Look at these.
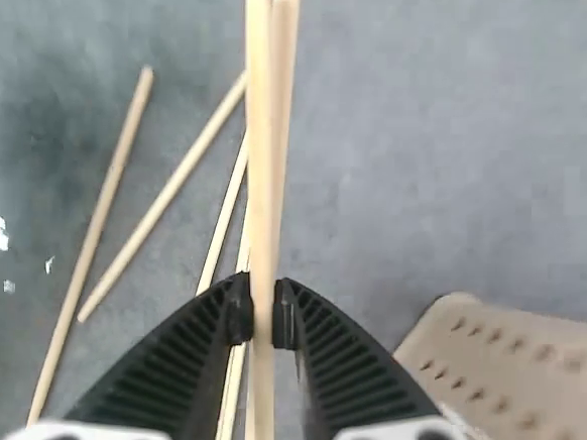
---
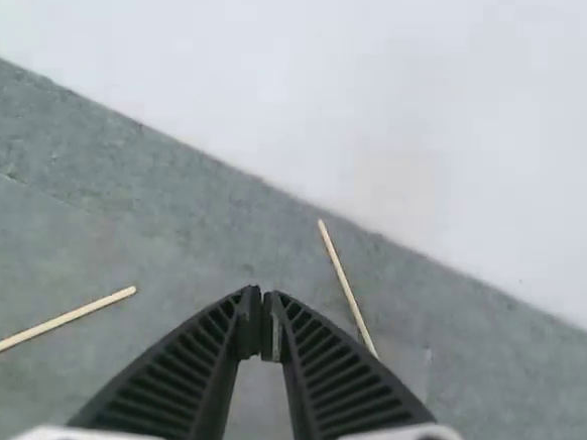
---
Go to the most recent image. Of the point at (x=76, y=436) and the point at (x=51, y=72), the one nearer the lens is the point at (x=76, y=436).
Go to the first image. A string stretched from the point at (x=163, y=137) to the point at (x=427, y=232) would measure 17 centimeters.
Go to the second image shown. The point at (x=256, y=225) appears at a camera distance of 43 centimeters.
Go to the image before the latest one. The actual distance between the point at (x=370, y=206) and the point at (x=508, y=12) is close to 16 centimeters.
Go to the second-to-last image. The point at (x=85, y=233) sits 25 centimeters from the camera.
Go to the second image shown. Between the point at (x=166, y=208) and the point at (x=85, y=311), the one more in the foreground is the point at (x=85, y=311).
